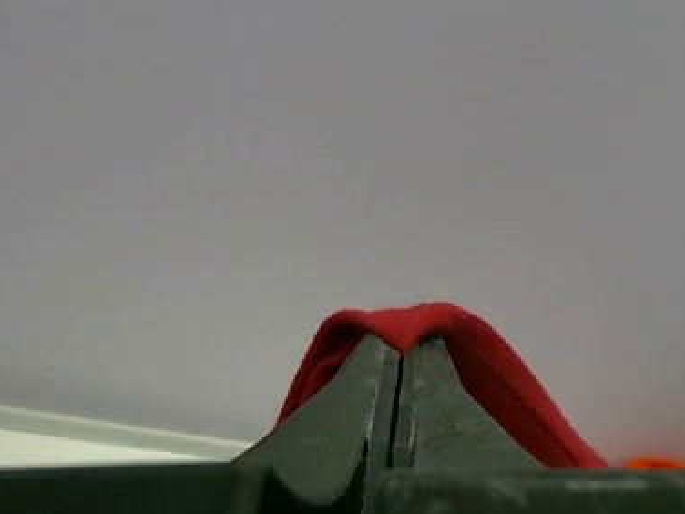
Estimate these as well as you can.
I'm trying to figure out if the surface at (x=163, y=68) or the surface at (x=576, y=248) is closer to the camera. Which? the surface at (x=163, y=68)
I'm trying to figure out if the surface at (x=629, y=338) or the surface at (x=480, y=73) is closer to the camera. Which? the surface at (x=480, y=73)
The surface at (x=237, y=328): less than 40 cm from camera? no
What's the range from the camera to the surface at (x=6, y=296)? Roughly is fine. 81 cm
How far do you reckon the surface at (x=518, y=161) is from the surface at (x=629, y=338)? Roughly is fine. 33 cm
How far is the surface at (x=518, y=161) from where the picture was taken? Roughly is fine. 76 cm
Please give distance of the surface at (x=480, y=73) from the surface at (x=163, y=68). Roughly is fine. 30 cm
